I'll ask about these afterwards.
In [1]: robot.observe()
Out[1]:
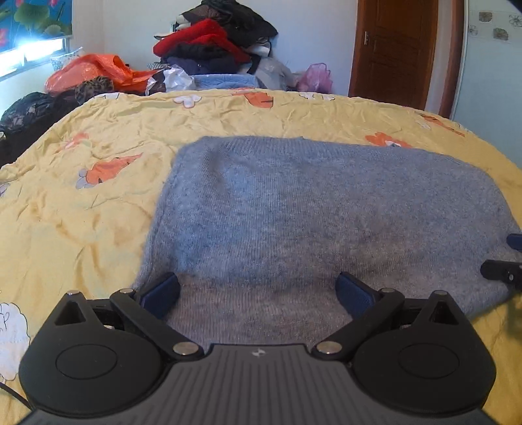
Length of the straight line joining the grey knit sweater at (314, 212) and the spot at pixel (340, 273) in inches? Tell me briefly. Estimated: 2.3 in.
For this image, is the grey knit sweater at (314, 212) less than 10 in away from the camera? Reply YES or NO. YES
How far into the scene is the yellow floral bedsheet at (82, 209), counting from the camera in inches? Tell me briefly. Maybe 7.6 in.
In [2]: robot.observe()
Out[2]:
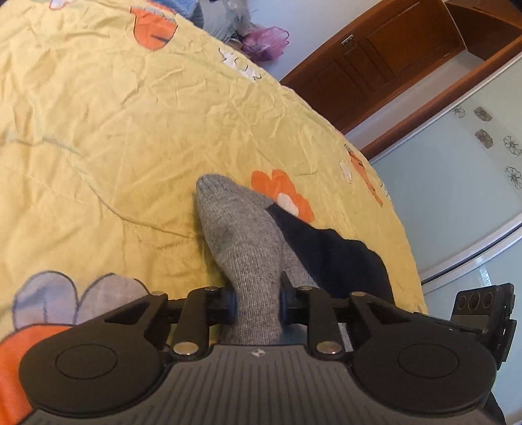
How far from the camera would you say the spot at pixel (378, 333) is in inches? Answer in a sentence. I'd say 2.4 in.
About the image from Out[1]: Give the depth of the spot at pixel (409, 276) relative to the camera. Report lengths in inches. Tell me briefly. Roughly 5.8 in from the viewpoint.
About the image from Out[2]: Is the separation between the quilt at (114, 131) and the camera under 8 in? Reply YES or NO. YES
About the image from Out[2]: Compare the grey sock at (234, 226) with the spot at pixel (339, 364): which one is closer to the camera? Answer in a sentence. It's the spot at pixel (339, 364).
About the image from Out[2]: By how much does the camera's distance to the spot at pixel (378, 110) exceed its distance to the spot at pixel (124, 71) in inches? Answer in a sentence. My estimate is 78.8 in.
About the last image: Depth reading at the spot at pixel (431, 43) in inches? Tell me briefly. Around 57.6 in.
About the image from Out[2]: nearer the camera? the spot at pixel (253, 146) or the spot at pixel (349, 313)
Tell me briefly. Looks like the spot at pixel (349, 313).
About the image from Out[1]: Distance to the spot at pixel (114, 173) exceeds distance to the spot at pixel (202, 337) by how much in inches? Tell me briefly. Close to 5.3 in.
